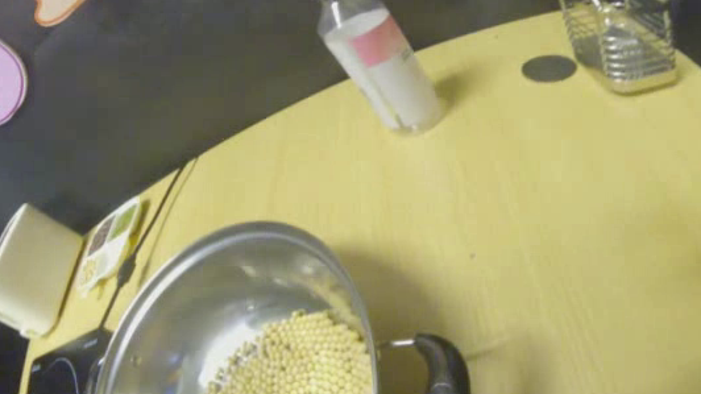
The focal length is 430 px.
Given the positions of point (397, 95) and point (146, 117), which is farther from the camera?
point (146, 117)

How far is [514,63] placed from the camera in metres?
0.411

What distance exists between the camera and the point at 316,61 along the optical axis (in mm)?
528

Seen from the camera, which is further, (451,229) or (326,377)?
(451,229)

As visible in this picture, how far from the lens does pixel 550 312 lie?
22.1cm

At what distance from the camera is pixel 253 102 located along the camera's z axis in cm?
57.5

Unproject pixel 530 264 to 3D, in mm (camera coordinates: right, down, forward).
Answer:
(115, 46, 251)

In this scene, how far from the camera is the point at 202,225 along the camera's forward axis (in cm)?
50.1

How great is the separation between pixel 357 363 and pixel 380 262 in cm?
9.1

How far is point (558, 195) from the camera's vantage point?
10.84 inches

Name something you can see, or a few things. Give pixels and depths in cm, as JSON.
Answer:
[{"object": "pot", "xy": [190, 330], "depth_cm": 32.8}]

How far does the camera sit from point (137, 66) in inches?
19.59

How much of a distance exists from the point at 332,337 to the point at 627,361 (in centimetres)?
19.4

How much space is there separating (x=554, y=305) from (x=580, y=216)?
0.075 metres

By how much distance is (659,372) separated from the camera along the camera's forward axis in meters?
0.162

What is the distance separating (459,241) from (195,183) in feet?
1.405

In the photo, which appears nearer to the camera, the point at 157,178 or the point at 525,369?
the point at 525,369

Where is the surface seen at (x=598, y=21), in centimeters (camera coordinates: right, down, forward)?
(18.5, -17.5, 27.3)
